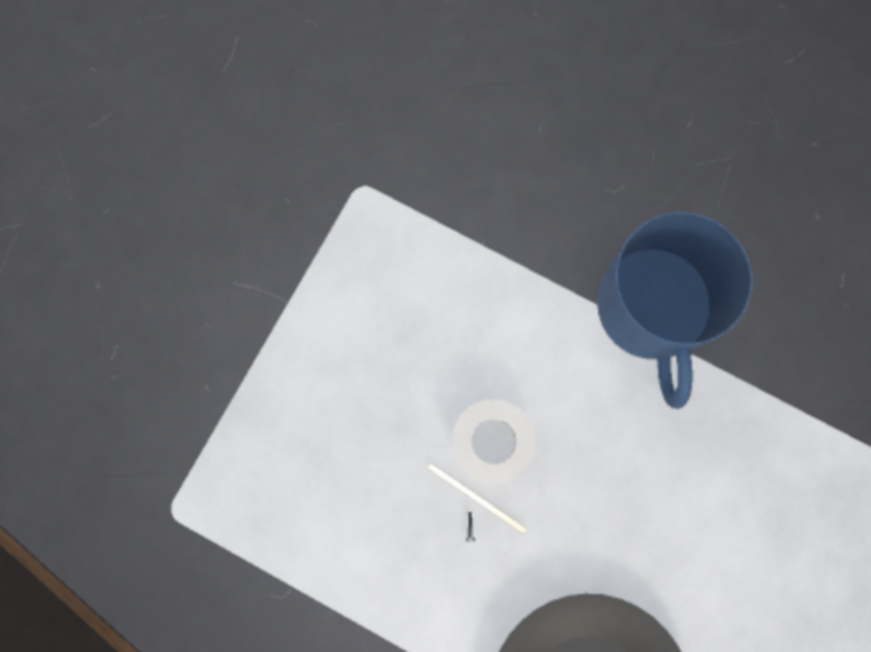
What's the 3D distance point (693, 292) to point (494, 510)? Approximately 217 mm
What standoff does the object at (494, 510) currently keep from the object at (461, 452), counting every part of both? Approximately 8 mm
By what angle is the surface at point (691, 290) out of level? Approximately 0°
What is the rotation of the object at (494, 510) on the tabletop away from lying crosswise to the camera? Approximately 34°
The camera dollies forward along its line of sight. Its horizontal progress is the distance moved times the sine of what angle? Approximately 10°
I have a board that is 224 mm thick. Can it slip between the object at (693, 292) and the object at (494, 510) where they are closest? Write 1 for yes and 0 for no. 0
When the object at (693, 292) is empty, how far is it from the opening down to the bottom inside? Approximately 86 mm
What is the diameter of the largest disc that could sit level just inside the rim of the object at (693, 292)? Approximately 85 mm
